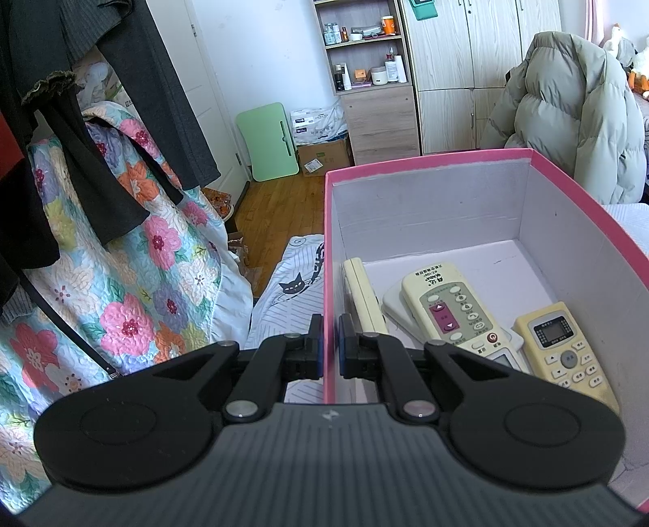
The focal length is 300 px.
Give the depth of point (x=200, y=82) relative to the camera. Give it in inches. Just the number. 64.7
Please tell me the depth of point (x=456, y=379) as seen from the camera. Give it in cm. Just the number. 6.6
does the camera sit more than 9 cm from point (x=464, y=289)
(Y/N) Y
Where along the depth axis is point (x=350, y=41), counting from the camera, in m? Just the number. 1.451
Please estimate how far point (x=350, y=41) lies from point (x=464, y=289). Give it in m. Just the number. 1.757
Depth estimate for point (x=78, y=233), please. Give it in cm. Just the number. 46.3
